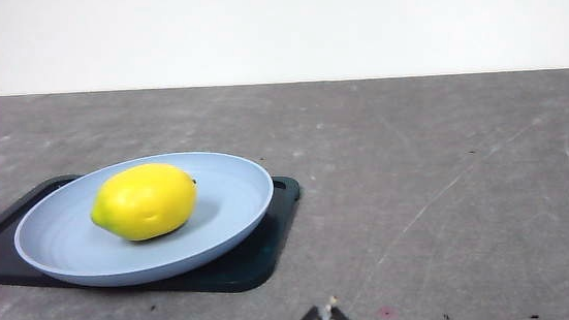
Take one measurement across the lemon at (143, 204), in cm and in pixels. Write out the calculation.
Real size ≈ 5.8 cm
Opposite edges: (143, 164), (143, 240)
Apparent size = 240 - 164 = 76 px
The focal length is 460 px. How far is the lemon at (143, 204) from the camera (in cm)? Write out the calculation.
Depth = focal length * real size / apparent size = 460 * 5.8 / 76 = 35.1 cm
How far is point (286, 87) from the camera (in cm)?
73.2
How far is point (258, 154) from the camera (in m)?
0.53
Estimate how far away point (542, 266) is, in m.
0.33
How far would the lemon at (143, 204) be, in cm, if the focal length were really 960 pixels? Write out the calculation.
Depth = focal length * real size / apparent size = 960 * 5.8 / 76 = 73.3 cm
